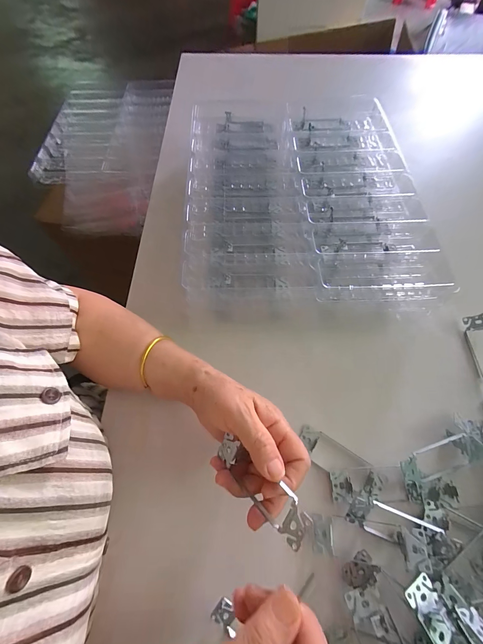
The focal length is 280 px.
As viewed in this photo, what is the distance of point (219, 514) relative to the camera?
1.032 ft

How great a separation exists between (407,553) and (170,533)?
23.9 cm

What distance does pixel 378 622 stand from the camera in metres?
0.244

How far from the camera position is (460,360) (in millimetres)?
379

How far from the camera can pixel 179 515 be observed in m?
0.312

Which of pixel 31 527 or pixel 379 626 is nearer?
pixel 31 527

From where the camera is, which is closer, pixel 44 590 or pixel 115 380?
pixel 44 590

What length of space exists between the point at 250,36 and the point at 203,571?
270.0 centimetres

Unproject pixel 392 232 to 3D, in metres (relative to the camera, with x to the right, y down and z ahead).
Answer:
(0.214, -0.127, 0.397)

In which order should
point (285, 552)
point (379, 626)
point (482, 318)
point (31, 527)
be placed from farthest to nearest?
1. point (482, 318)
2. point (285, 552)
3. point (379, 626)
4. point (31, 527)

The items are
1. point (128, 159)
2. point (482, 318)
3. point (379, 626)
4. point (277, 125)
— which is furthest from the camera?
point (128, 159)

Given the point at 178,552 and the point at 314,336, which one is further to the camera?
the point at 314,336

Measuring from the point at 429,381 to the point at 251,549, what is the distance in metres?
0.300

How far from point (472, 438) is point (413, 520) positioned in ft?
0.376

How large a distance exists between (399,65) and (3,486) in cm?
108.9

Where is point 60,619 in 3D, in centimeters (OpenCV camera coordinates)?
(-11.9, 19.5, 18.4)

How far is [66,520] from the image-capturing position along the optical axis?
0.194m

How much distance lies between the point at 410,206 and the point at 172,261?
43.1 cm

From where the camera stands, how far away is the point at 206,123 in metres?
0.503

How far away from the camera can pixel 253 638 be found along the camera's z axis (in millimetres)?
175

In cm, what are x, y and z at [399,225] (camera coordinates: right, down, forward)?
(21.8, -13.4, 38.7)

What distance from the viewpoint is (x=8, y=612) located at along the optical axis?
6.40 inches

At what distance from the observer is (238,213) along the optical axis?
0.427m
